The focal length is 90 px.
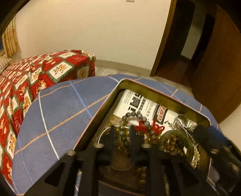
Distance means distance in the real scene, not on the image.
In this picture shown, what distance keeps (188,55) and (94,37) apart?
278.8 cm

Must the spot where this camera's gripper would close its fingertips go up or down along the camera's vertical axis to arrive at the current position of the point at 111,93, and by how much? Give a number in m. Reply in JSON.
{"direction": "up", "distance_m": 0.049}

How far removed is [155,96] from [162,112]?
3.7 cm

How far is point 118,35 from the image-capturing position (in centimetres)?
91.7

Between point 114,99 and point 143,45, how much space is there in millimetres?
1109

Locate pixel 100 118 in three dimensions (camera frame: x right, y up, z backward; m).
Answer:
(-0.032, -0.022, -0.134)

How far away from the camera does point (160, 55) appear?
3.357 ft

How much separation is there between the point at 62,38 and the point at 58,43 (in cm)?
13.4

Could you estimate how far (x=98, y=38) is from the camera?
973 millimetres

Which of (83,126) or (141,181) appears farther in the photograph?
(83,126)

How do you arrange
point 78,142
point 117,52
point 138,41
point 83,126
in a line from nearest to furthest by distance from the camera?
point 78,142, point 83,126, point 138,41, point 117,52

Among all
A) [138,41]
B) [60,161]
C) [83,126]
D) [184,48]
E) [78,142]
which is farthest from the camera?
[184,48]

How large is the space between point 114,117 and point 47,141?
5.20 inches

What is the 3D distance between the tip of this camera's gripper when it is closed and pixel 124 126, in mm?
6

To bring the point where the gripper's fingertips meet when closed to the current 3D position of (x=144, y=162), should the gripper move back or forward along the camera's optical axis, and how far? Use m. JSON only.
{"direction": "back", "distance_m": 0.067}

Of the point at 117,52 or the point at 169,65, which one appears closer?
the point at 117,52

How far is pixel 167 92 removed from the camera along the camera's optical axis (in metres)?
0.207

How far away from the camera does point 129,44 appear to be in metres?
0.996

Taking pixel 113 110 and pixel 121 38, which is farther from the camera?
pixel 121 38

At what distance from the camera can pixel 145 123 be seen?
0.433 feet

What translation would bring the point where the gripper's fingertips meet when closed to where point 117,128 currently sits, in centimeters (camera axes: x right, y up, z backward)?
(-0.5, -0.1, -0.1)

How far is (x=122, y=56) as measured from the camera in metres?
1.153

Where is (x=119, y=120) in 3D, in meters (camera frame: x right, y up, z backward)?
(-0.004, -0.028, -0.155)

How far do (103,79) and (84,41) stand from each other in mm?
1234

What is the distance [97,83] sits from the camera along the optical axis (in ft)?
0.676

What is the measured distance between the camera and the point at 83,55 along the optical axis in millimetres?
353

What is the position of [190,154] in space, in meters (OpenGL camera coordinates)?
(0.103, -0.075, -0.094)
